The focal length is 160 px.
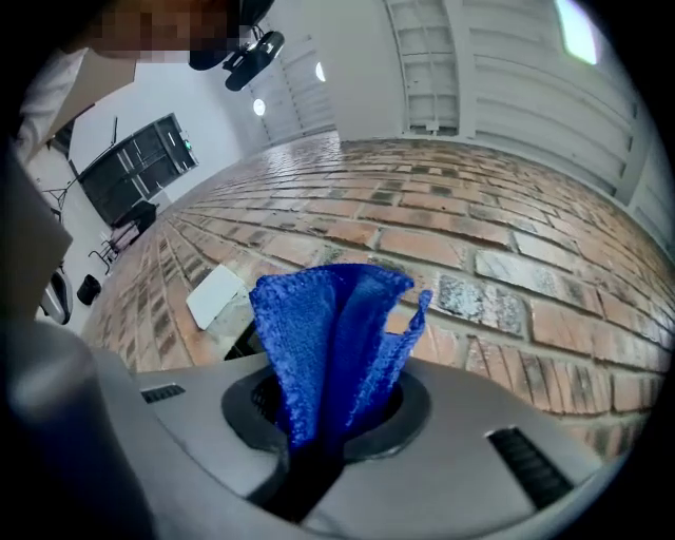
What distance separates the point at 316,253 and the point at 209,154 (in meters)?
4.81

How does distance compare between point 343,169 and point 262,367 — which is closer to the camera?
point 262,367

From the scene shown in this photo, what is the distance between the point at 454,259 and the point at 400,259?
0.210 feet

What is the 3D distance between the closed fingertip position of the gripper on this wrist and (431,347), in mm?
84

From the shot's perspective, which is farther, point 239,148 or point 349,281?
point 239,148

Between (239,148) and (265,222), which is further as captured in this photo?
(239,148)

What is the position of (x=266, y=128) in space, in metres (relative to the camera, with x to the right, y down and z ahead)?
(-1.993, -3.826, 3.331)

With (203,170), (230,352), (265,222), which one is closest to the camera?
(230,352)

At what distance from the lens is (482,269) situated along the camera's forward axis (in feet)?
0.47

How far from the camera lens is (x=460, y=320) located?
119 mm

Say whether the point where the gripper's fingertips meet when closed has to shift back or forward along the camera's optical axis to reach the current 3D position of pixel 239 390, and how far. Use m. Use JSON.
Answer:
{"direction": "back", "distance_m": 0.057}

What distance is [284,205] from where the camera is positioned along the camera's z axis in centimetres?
36.0

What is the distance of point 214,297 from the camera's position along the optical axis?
19.4 centimetres

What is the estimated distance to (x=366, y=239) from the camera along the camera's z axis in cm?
21.4

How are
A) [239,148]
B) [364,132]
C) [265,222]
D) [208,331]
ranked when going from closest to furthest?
[208,331] < [265,222] < [364,132] < [239,148]

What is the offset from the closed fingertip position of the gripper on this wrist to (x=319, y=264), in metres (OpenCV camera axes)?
(-0.018, -0.057, 0.096)

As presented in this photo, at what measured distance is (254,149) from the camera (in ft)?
11.51

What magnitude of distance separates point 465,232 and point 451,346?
0.16 meters

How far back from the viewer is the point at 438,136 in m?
0.67

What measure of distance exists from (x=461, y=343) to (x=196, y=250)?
1.758ft

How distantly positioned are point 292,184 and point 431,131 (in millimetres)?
895

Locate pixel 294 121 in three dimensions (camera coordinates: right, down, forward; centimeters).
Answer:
(-107.2, -354.2, 301.0)

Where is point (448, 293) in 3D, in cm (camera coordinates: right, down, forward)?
(10.8, 2.6, 13.8)

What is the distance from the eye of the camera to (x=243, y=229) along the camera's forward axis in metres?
0.33

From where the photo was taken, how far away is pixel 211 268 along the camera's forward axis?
0.848ft

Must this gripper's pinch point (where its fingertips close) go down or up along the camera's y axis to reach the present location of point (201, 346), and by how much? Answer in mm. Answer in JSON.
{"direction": "down", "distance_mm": 46}

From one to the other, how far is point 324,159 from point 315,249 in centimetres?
57.6
